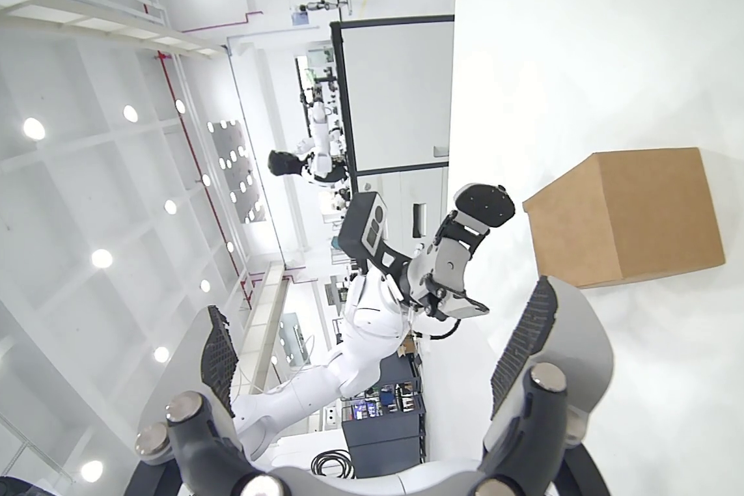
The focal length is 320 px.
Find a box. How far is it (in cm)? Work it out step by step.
Position in the image: (625, 215)
Edges: (608, 152), (634, 281)
Span in pixels = √((634 - 608)² + (281 - 152)²) = 132 px
True span ≈ 8.4 cm
Distance = focal length · true span / span in pixels = 320 · 8.4 / 132 = 20.4 cm
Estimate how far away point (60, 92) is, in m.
3.21
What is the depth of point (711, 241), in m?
0.19
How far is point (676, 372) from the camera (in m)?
0.23
